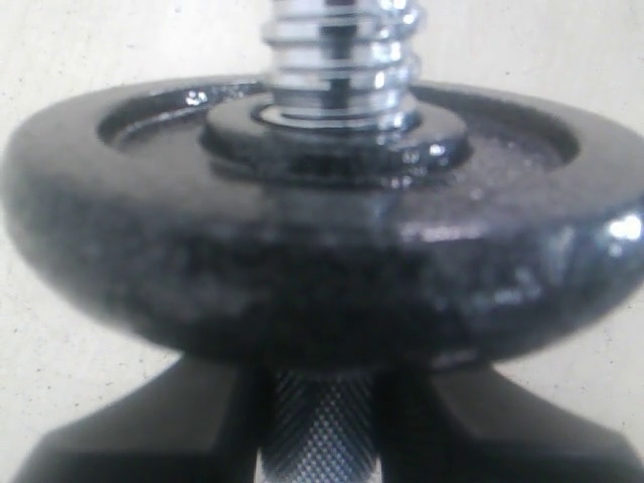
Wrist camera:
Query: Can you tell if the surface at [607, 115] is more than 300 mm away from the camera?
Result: Nope
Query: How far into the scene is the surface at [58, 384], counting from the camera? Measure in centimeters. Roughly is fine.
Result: About 18 cm
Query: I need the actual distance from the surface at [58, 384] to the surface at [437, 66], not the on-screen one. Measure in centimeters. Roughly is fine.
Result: About 19 cm
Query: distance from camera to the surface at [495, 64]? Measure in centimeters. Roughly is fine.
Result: About 20 cm
